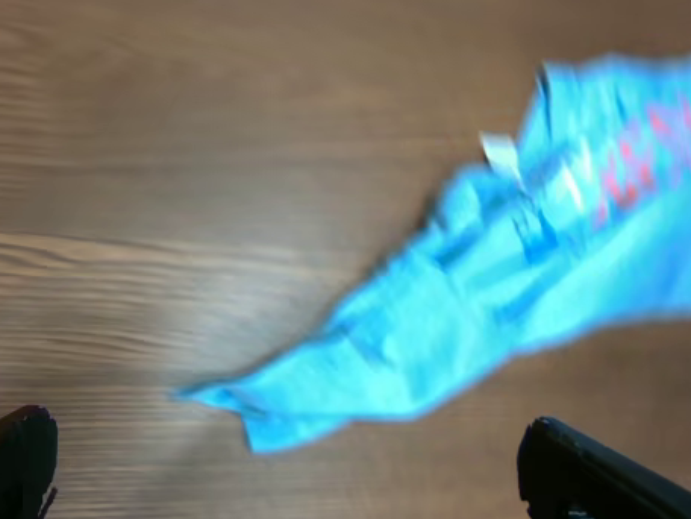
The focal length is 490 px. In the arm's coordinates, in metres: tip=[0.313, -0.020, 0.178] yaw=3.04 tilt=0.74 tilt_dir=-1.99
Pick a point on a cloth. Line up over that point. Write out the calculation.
Cloth: at (603, 234)
Where the gripper would land: (194, 396)
Offset right in the picture ≈ 0.300 m
Offset up in the picture ≈ 0.117 m
Picture right, in the arm's axes = (cos(yaw), sin(yaw)) = (cos(3.04), sin(3.04)) = (-0.995, 0.101)
Picture up, in the arm's axes = (-sin(yaw), cos(yaw)) = (-0.101, -0.995)
Move = offset right × picture right + offset up × picture up = 0.300 × (-0.995, 0.101) + 0.117 × (-0.101, -0.995) = (-0.310, -0.086) m
Goal = tip + move = (0.313, -0.020) + (-0.310, -0.086) = (0.003, -0.106) m
Length of the move = √((-0.310)² + (-0.086)²) = 0.322 m
Lined up already (within 0.02 m)? 0.322 ≥ 0.02, so no
